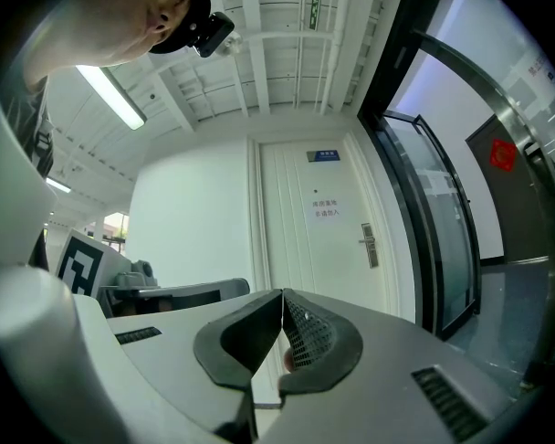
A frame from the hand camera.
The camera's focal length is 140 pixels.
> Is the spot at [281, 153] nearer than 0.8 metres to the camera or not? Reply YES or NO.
NO
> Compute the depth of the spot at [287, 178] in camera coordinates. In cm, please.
Its depth is about 107.6 centimetres.
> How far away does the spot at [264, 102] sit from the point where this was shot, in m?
Depth: 1.143 metres.
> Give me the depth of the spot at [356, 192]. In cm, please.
The depth is 101.7 centimetres.
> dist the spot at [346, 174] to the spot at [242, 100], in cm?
approx 122.1 centimetres
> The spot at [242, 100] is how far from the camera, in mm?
It's about 1084 millimetres away.
